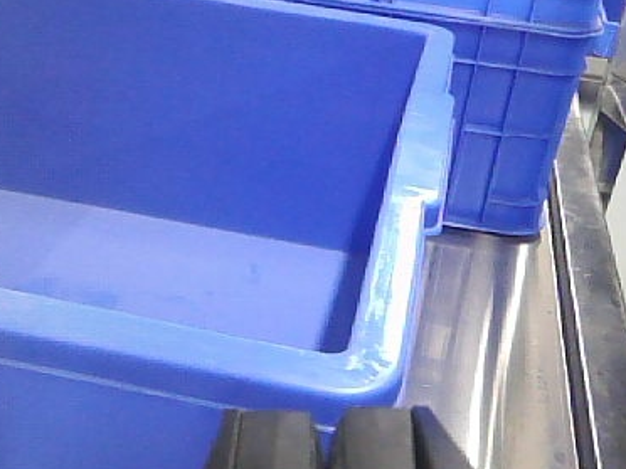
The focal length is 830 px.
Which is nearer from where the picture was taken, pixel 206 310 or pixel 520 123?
pixel 206 310

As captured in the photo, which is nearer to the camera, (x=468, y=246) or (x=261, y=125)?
(x=261, y=125)

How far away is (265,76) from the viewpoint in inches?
21.68

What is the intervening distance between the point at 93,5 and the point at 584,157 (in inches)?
17.50

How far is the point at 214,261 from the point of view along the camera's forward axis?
57.6 cm

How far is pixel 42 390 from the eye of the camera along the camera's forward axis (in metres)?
0.27

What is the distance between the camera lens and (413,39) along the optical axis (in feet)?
1.72

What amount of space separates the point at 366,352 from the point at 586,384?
28.7 centimetres

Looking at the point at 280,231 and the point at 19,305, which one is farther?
the point at 280,231

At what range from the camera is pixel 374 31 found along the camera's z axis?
52.4 centimetres

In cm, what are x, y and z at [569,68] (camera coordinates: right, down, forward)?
(17.6, -11.4, 57.7)

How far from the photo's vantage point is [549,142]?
1.989 ft

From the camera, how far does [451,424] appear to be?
46.4 cm

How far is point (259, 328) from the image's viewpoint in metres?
0.52

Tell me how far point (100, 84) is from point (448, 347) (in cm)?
29.2

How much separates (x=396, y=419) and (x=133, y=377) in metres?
0.14

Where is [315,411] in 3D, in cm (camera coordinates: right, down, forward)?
(0.1, 4.8, 22.5)
